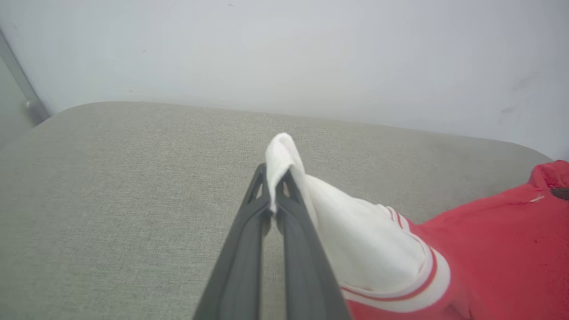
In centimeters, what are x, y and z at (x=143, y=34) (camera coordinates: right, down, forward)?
(-33.1, -28.1, 50.3)

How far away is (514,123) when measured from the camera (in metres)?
0.677

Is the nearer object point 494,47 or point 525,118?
point 494,47

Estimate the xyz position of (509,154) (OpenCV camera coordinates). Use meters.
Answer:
(0.472, 0.004, 0.434)

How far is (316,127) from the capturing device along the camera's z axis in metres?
0.419

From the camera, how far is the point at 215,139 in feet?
1.129

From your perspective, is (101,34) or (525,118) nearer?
(101,34)

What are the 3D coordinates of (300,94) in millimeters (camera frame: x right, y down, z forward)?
(46, -163, 604)

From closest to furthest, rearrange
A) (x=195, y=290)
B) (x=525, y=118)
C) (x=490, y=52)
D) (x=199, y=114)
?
(x=195, y=290)
(x=199, y=114)
(x=490, y=52)
(x=525, y=118)

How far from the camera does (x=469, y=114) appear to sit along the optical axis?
65.6cm

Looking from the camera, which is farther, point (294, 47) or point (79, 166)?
point (294, 47)

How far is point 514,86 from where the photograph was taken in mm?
599

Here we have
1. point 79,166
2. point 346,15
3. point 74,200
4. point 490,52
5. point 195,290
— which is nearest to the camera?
point 195,290

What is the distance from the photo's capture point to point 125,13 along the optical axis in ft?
1.563

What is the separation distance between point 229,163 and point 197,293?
0.527ft

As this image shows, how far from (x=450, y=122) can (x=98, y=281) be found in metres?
0.867

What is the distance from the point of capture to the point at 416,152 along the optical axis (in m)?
0.385

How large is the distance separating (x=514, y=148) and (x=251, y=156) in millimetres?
577

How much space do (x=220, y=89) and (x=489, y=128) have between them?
858mm

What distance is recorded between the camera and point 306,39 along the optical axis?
1.702 feet

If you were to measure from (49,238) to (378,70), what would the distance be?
2.206ft

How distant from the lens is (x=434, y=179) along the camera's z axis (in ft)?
1.090

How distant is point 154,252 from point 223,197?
0.086m
